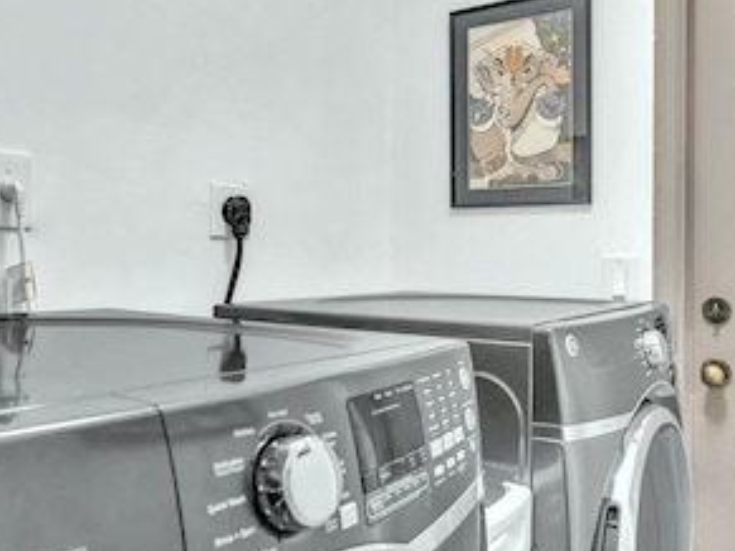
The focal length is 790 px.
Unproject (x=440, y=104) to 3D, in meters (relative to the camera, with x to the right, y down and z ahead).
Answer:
(0.19, -0.44, 2.05)

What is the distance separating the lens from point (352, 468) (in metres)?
0.59

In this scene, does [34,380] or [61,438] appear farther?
[34,380]

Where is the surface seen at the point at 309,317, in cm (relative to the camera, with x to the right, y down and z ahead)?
(-10, 7, 138)

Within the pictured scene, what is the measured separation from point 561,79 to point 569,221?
13.1 inches

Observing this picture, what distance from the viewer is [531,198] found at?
6.21 ft

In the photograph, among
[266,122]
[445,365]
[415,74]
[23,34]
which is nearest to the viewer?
[445,365]

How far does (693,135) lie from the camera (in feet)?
5.85

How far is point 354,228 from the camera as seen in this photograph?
1.99 metres

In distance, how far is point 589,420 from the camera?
113 centimetres

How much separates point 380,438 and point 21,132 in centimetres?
93

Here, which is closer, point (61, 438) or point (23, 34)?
point (61, 438)

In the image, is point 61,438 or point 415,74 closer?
point 61,438

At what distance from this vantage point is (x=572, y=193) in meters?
1.84

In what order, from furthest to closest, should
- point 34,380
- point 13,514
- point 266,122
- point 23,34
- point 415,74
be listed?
point 415,74 → point 266,122 → point 23,34 → point 34,380 → point 13,514

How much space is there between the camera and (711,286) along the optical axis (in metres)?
1.77

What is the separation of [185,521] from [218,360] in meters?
0.23

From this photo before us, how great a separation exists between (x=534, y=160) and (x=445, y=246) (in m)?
0.32

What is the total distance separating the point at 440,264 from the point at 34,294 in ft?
3.43

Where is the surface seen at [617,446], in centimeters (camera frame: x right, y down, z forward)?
(38, 26, 118)

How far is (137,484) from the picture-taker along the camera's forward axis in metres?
0.45

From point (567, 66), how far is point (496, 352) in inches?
37.7

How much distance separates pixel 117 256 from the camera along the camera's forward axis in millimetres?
1419
